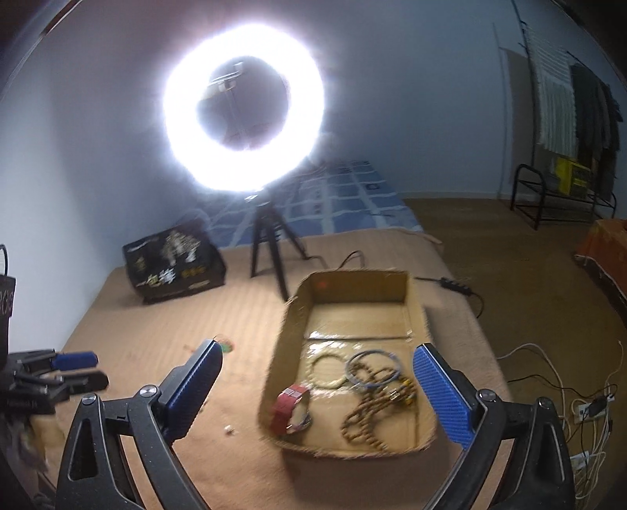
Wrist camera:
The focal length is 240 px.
[INFO] the surface at [207, 361] or the shallow brown cardboard box seen at [415, 302] farther away: The shallow brown cardboard box seen at [415, 302]
